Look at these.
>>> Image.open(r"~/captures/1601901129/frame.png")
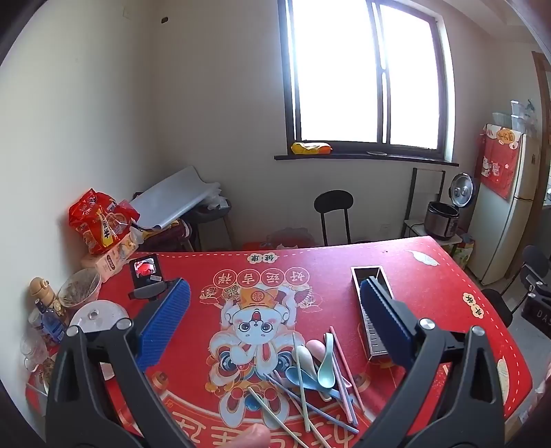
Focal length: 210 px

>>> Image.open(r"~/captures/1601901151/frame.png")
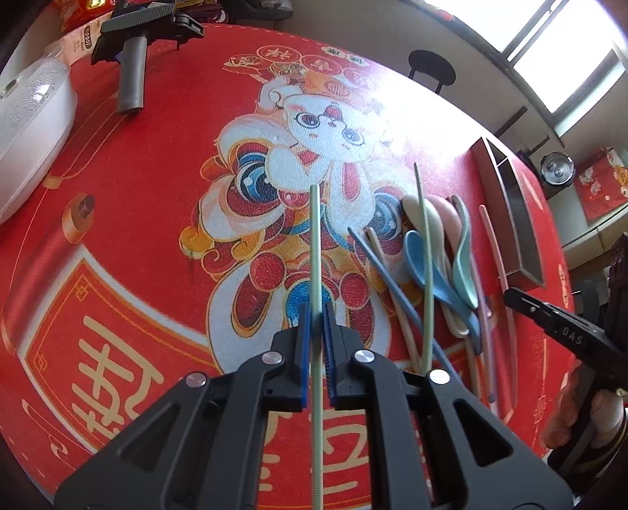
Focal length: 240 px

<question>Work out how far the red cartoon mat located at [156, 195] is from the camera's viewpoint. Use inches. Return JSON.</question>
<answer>{"answer_in": 6}</answer>
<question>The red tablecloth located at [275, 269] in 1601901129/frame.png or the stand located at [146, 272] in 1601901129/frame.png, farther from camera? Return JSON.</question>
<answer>{"answer": "red tablecloth"}</answer>
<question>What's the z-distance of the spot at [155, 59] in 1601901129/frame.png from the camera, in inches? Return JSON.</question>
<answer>{"answer_in": 38}</answer>
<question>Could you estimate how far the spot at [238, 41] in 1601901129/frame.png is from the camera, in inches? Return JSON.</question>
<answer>{"answer_in": 38}</answer>
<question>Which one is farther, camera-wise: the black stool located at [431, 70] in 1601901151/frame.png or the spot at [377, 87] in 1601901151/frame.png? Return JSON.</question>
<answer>{"answer": "black stool located at [431, 70] in 1601901151/frame.png"}</answer>
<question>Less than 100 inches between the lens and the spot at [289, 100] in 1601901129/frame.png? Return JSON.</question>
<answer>{"answer": true}</answer>
